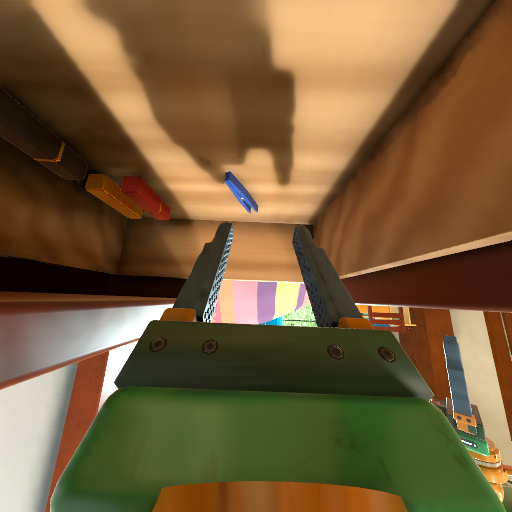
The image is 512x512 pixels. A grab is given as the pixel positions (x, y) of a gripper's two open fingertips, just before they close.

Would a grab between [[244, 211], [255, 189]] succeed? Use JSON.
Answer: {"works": false, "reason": "slips"}

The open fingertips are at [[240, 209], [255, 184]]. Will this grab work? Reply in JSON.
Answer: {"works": false, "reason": "slips"}

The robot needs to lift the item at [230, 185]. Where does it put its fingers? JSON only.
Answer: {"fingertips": [[229, 195], [257, 190]]}

